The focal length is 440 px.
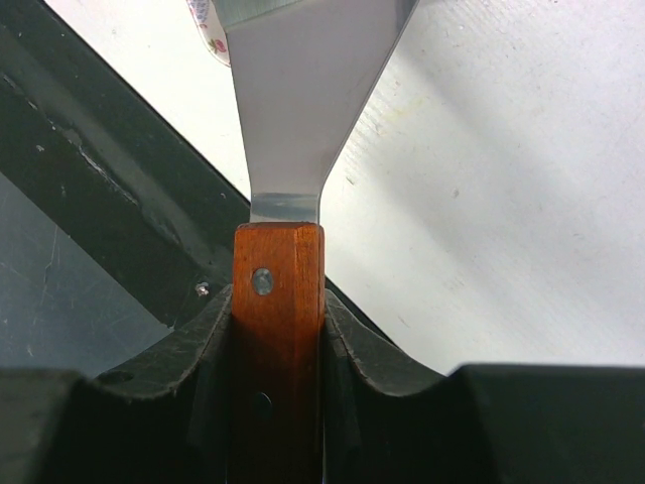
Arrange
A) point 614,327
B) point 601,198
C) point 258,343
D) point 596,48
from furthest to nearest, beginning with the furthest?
point 614,327
point 601,198
point 596,48
point 258,343

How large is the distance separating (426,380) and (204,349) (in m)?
0.04

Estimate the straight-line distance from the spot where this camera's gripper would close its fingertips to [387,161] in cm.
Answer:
12.5

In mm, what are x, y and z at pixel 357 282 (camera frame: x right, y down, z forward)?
(21, 26, 279)

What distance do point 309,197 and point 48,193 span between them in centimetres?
28.2

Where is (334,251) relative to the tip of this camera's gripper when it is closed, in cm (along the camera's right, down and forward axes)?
(2.3, -1.2, 12.6)

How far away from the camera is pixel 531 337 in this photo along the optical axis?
266mm

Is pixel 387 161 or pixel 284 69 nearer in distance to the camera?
pixel 284 69

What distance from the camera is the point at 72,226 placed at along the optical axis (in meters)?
0.32

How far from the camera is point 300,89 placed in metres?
0.11

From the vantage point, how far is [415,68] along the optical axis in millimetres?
222

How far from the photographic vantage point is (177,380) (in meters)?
0.07

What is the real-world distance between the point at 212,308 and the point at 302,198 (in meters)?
0.04

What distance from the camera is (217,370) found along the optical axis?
0.09 metres

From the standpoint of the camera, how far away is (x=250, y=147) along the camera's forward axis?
0.384 feet

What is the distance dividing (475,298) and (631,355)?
87 millimetres

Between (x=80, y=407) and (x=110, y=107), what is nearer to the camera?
(x=80, y=407)

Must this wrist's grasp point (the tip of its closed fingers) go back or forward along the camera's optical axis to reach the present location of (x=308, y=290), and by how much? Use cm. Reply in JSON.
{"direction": "back", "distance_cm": 4.3}

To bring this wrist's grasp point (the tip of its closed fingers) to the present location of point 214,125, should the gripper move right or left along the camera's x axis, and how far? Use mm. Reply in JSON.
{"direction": "left", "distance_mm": 50}

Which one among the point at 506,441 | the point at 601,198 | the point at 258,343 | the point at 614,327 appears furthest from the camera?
the point at 614,327

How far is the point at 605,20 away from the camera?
197 mm

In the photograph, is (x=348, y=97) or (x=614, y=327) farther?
(x=614, y=327)

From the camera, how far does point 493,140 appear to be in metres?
0.23

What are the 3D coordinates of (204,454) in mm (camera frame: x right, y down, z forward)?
(-20, 36, 73)

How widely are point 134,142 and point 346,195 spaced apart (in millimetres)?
144

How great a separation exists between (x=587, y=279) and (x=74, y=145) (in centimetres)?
32.8

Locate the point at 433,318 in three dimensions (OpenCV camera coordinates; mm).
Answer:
(68, 47, 276)
